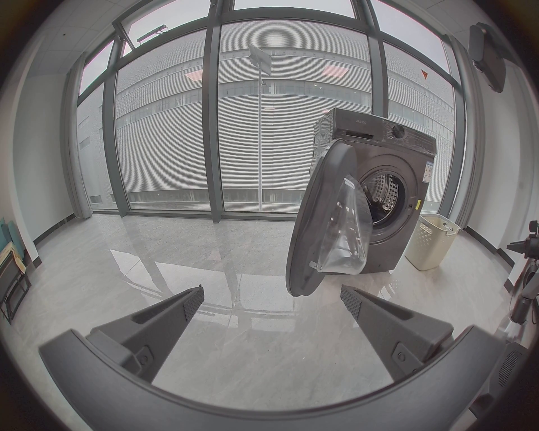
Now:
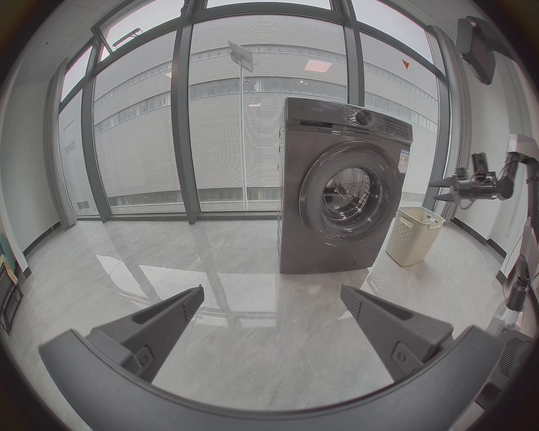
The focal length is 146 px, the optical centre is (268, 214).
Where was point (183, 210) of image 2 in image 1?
[207, 208]
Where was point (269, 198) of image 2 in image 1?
[293, 201]
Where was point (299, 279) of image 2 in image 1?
[327, 279]
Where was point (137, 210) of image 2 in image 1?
[157, 206]
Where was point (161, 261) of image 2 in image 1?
[187, 258]
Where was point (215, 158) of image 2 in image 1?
[242, 158]
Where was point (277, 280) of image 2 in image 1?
hidden
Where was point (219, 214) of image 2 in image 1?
[243, 214]
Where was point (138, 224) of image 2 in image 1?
[159, 220]
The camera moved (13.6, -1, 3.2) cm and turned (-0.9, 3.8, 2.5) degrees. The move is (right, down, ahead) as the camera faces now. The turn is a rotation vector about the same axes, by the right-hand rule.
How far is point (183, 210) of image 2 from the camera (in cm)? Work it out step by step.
Same point in image 1: (207, 208)
Lens distortion: too large to triangulate
Depth by eye: about 142.0 cm
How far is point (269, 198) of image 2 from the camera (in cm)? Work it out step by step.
Same point in image 1: (293, 201)
Lens distortion: small
With the camera's turn undone = (293, 201) rotated by (0.9, -3.8, -2.5) degrees = (283, 198)
Shift in x = 283 - 269 = 14 px
Pixels from centre = 283 - 268 = 15 px
Depth = (focal length * move right - pixels from centre * move ahead) / shift = (146 * 13.6 - 15 * 3.2) / 14 = (1985.6 - 48) / 14 = 1937.6 / 14 = 138.4 cm
